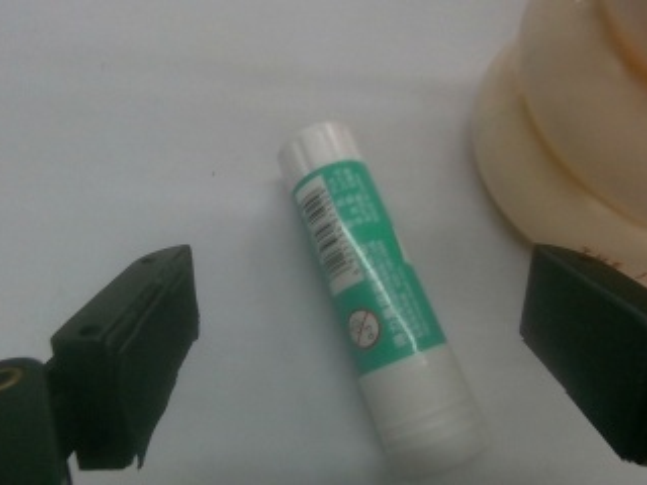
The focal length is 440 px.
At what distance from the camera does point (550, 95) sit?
0.112 meters

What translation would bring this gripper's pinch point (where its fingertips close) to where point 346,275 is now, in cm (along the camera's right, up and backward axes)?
(-0.2, -0.1, -0.5)

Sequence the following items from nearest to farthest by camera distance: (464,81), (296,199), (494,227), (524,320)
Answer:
1. (524,320)
2. (296,199)
3. (494,227)
4. (464,81)

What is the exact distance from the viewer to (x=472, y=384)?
5.18 inches

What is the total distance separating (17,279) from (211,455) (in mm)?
79

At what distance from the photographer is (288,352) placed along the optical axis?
130mm

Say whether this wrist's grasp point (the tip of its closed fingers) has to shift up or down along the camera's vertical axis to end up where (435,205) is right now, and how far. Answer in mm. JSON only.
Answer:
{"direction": "up", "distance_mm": 21}

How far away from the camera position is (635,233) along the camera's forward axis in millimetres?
119

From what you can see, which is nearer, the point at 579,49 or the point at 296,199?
the point at 579,49

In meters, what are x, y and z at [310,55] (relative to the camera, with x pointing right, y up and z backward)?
(-0.005, 0.074, -0.174)

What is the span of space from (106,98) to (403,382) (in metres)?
0.141

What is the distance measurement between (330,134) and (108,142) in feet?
0.263

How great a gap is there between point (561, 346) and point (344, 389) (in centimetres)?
6.2

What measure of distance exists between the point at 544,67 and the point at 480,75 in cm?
7.0

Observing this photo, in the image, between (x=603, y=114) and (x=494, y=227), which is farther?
(x=494, y=227)

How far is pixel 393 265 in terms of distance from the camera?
11.8 cm

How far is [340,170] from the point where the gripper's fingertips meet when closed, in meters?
0.031

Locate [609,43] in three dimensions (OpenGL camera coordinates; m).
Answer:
(0.063, 0.044, -0.097)

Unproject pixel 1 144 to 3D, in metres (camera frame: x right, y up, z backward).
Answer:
(-0.111, 0.034, -0.148)

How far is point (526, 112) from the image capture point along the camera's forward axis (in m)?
0.125

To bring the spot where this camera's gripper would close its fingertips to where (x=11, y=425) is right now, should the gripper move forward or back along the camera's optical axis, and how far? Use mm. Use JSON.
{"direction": "back", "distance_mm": 61}

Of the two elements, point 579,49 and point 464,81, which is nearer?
point 579,49

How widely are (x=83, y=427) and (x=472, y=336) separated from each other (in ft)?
0.359

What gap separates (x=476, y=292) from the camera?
0.143m

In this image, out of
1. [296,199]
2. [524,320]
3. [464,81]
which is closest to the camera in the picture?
[524,320]

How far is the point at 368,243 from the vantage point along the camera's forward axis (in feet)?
0.391

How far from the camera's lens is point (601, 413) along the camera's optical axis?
77 mm
